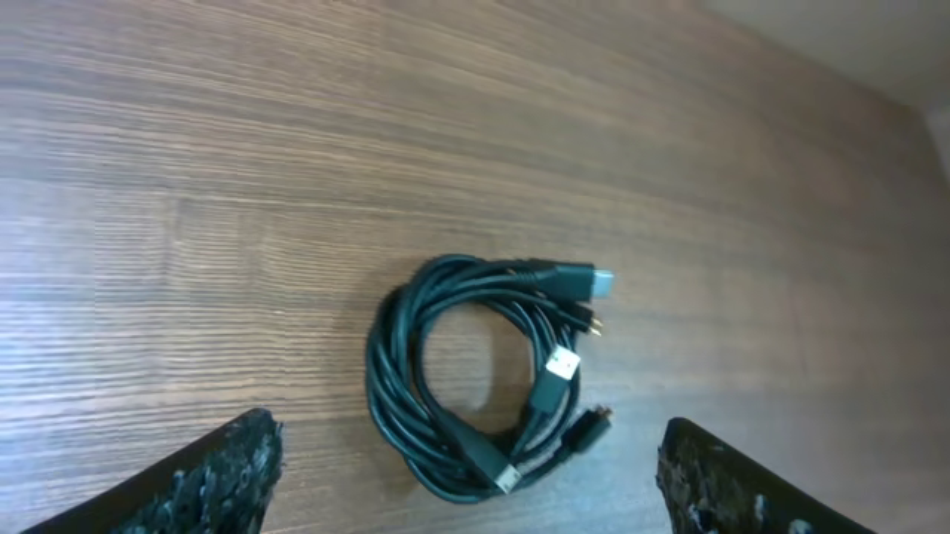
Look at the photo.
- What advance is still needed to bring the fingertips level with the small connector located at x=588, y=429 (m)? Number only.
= 0.095
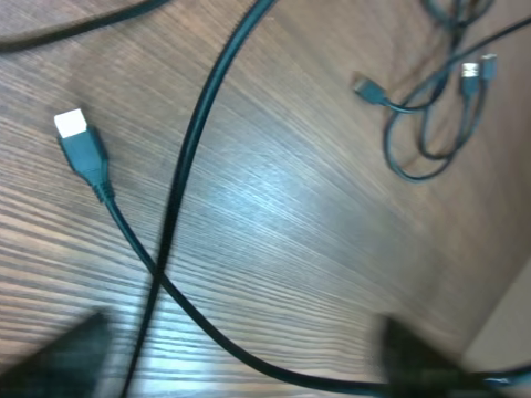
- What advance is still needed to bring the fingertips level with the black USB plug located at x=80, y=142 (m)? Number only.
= 0.114
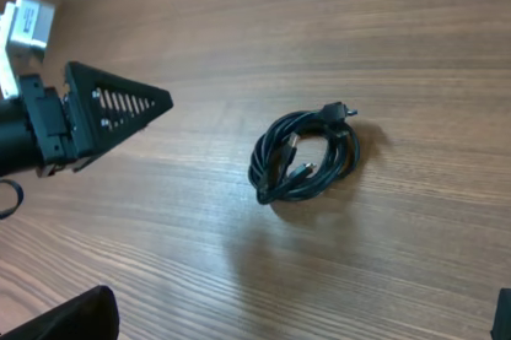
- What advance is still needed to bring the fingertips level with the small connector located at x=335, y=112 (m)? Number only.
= 0.318
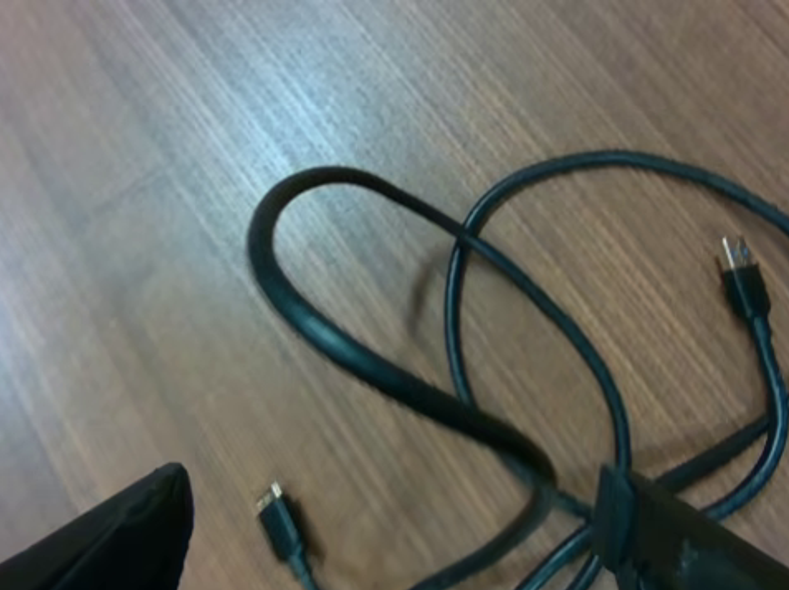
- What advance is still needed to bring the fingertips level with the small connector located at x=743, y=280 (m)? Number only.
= 0.118
